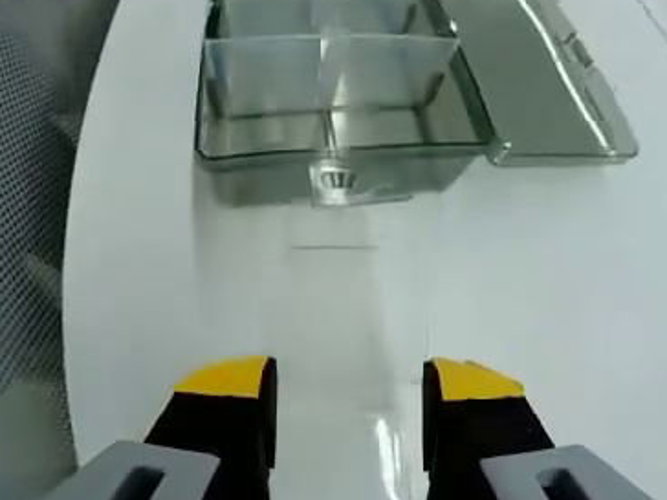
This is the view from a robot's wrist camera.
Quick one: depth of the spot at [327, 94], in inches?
About 7.0 in from the camera.
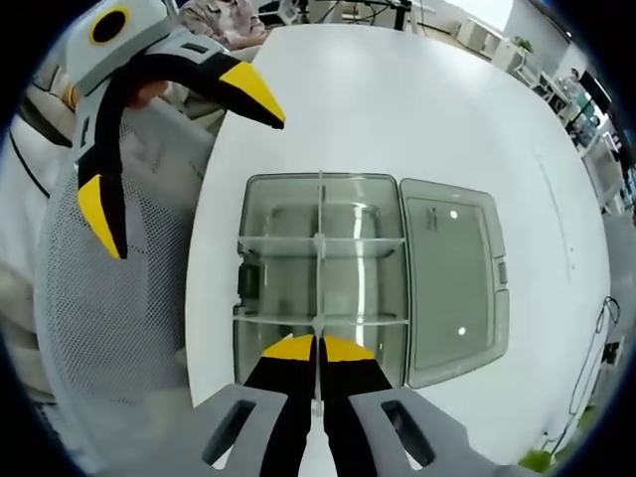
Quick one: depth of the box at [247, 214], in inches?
About 5.8 in from the camera.
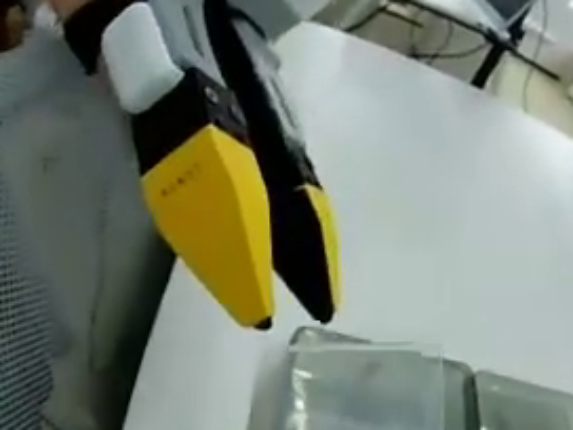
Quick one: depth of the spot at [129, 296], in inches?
About 11.3 in from the camera.
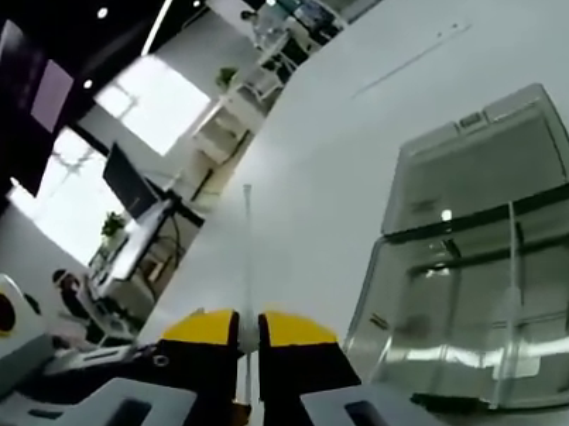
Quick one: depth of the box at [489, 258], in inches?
About 6.9 in from the camera.
